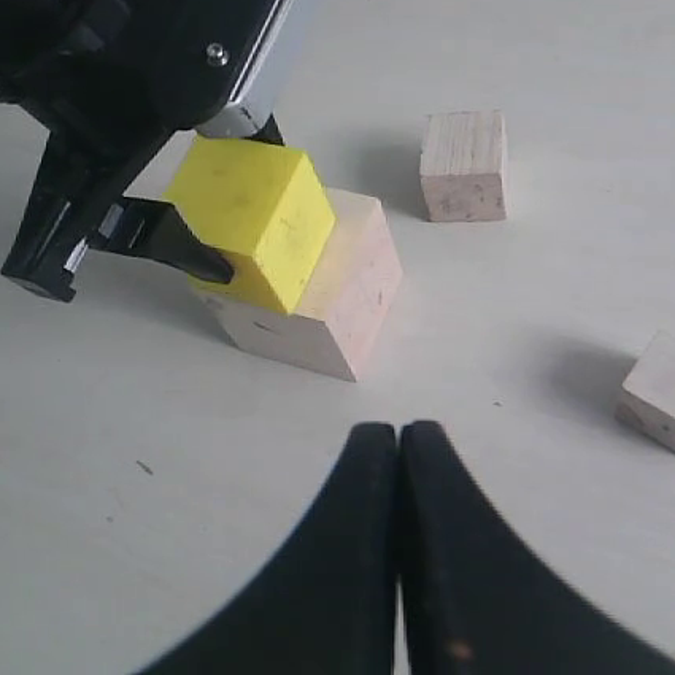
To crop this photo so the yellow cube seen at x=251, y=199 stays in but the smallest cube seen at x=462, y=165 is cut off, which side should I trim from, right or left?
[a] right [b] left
a
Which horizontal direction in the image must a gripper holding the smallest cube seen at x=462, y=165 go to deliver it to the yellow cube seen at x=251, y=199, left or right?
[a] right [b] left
b
